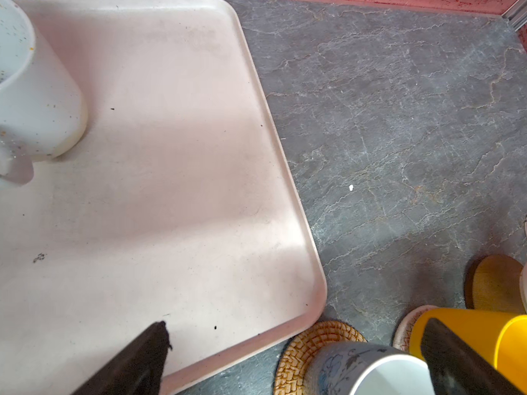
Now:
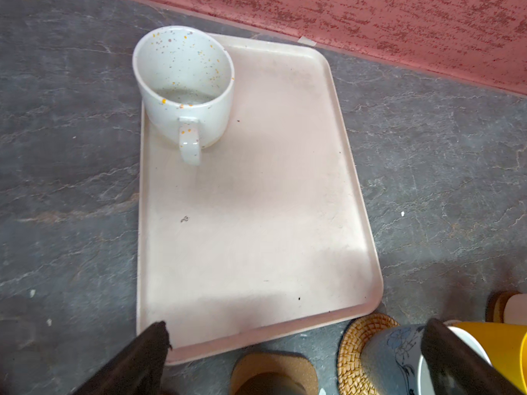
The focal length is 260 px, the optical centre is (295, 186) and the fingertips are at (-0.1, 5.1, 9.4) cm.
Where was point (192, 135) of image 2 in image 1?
out of view
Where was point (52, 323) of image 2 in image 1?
out of view
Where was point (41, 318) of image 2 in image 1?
out of view
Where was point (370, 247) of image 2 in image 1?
[307, 239]
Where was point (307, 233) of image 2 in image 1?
[221, 239]
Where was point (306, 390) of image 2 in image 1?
out of view
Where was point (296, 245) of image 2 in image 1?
[208, 258]
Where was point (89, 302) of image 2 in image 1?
out of view
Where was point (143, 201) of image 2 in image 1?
out of view
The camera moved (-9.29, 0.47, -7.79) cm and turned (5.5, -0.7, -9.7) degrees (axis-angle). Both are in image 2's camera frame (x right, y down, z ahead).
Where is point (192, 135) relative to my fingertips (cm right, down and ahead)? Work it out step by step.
Same point in image 1: out of view, so can't triangulate
Depth ≈ 23.3 cm
Right of the camera ≈ -9.2 cm
Down from the camera ≈ -4.3 cm
From the fingertips = (right, down, depth) - fingertips = (-9.2, -4.3, 23.3) - (-0.1, 5.1, 9.4) = (-9.1, -9.4, 13.9) cm
Would the fingertips close on that exact spot? no
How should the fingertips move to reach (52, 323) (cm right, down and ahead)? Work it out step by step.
Same point in image 1: out of view, so can't triangulate
Depth ≈ 22.8 cm
Right of the camera ≈ -21.4 cm
Down from the camera ≈ 11.3 cm
From the fingertips = (right, down, depth) - fingertips = (-21.4, 11.3, 22.8) - (-0.1, 5.1, 9.4) = (-21.3, 6.2, 13.4) cm
Would the fingertips close on that exact spot? no
